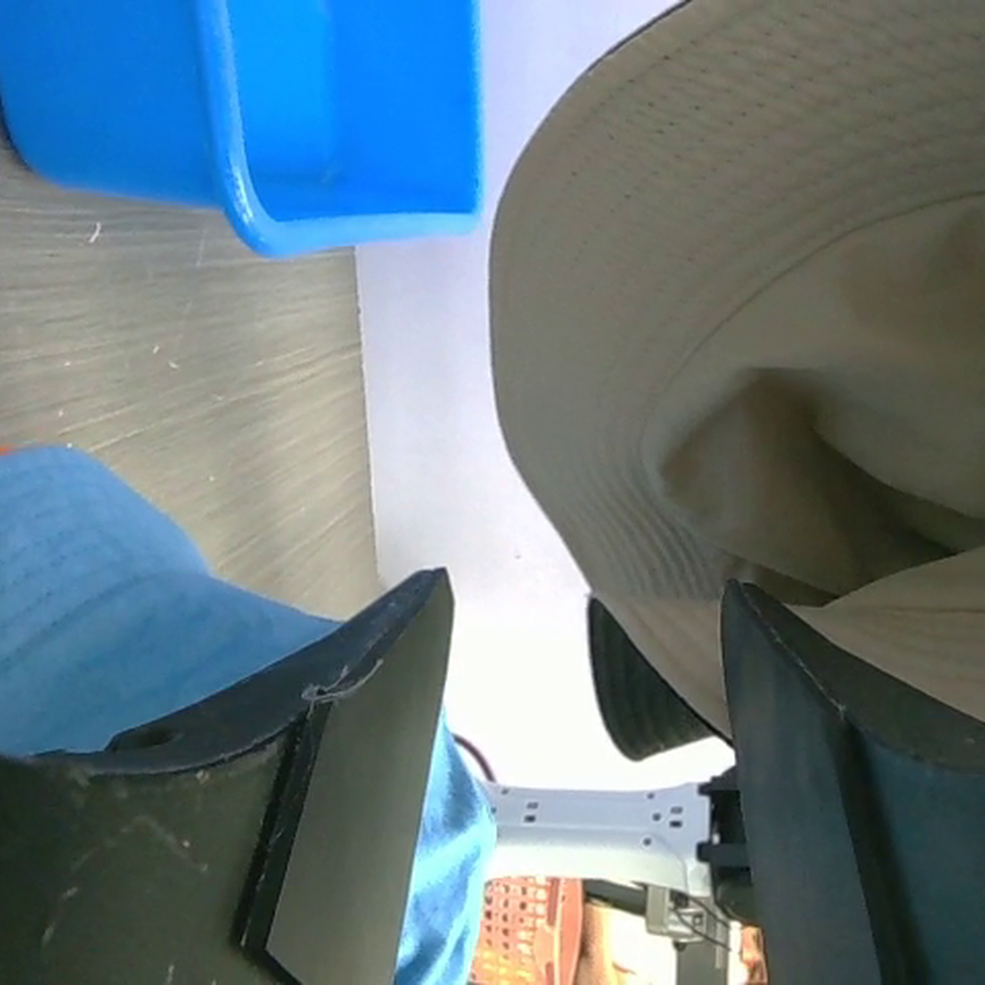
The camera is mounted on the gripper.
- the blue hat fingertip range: 148 millimeters.
